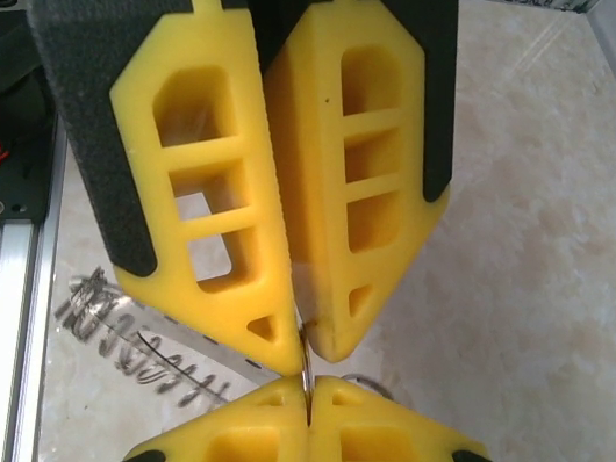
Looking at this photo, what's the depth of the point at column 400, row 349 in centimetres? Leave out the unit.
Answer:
41
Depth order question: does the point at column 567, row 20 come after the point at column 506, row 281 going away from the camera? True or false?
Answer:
True
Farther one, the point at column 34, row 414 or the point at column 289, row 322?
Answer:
point at column 34, row 414
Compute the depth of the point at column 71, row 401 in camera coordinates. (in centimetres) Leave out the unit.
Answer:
33
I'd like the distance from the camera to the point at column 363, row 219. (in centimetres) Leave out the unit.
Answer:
9
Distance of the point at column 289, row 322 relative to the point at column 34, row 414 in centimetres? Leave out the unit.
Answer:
33
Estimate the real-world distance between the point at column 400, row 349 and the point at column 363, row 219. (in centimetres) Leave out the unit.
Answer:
35
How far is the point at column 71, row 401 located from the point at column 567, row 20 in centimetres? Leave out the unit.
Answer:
80
